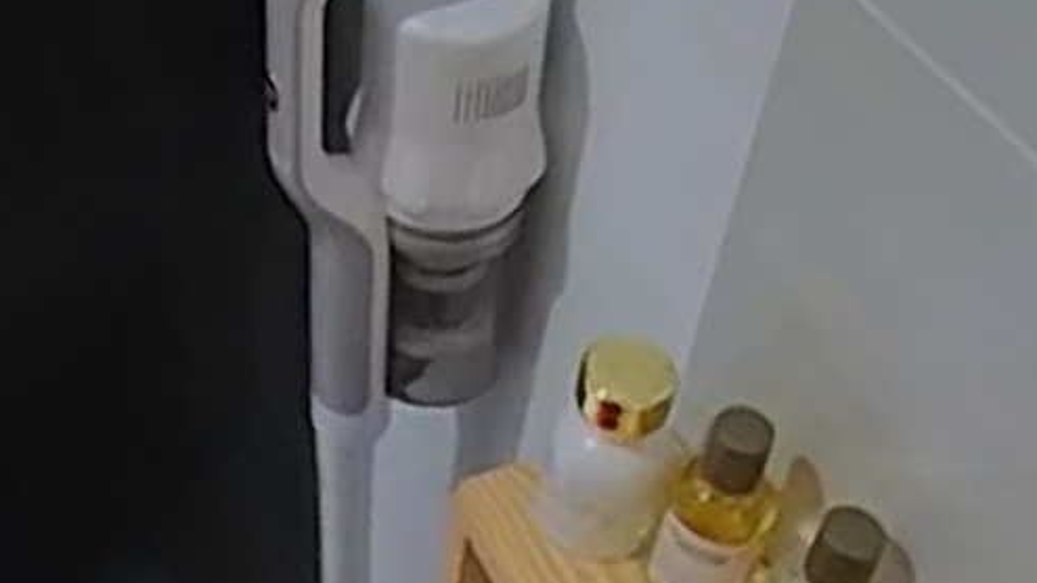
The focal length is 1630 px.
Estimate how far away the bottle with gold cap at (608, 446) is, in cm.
61.6
